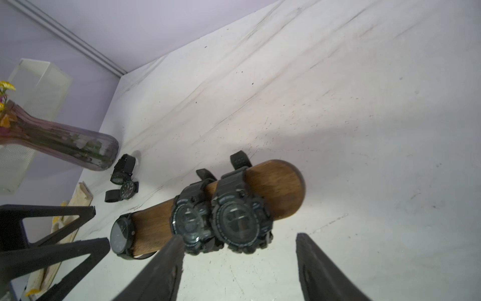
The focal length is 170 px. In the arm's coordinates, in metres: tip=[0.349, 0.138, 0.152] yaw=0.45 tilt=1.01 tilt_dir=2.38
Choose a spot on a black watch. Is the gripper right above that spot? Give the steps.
Black watch: at (241, 223)
Where the gripper would land: (267, 241)
Error right in the image ≈ -0.019 m
Error up in the image ≈ 0.012 m
Image right, in the arm's axes = (cos(yaw), sin(yaw)) = (cos(0.45), sin(0.45)) = (0.900, 0.435)
Image up, in the arm's axes = (-sin(yaw), cos(yaw)) = (-0.435, 0.900)
Move = error right * image right + error up * image up = -0.019 * (0.900, 0.435) + 0.012 * (-0.435, 0.900) = (-0.022, 0.003) m
Target = tip + move = (0.349, 0.138) + (-0.022, 0.003) = (0.327, 0.141) m
Length of the move = sqrt((-0.022)^2 + 0.003^2) = 0.022 m
Lined up (within 0.02 m)? 0.022 >= 0.02, so no
